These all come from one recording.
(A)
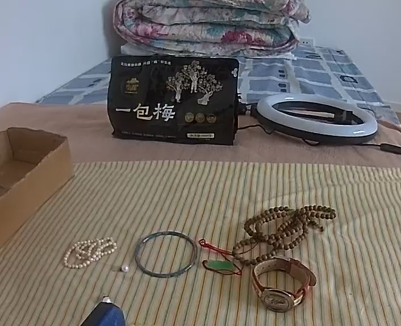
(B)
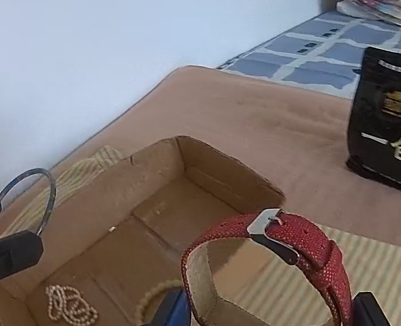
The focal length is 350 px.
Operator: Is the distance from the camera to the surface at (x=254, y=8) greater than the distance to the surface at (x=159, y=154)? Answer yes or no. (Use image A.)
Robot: Yes.
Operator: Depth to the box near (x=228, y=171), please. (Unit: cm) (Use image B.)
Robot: 35.0 centimeters.
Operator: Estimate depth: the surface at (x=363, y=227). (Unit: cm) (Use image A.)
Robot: 40.2 centimeters.
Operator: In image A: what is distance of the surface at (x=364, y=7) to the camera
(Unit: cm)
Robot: 150.3 centimeters.
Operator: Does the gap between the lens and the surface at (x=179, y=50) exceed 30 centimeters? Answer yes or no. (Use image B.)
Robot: Yes.
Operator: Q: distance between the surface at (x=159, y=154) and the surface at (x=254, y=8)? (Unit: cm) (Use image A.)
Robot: 86.3 centimeters.
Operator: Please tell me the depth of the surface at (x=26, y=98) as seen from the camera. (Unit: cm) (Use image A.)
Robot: 92.7 centimeters.
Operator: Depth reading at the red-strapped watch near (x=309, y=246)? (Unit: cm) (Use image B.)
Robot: 9.5 centimeters.
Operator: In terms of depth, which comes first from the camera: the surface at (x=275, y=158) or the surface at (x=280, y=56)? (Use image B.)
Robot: The surface at (x=275, y=158).
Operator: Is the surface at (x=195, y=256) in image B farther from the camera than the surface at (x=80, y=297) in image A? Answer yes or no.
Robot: No.
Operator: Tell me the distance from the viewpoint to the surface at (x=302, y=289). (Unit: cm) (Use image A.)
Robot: 30.8 centimeters.
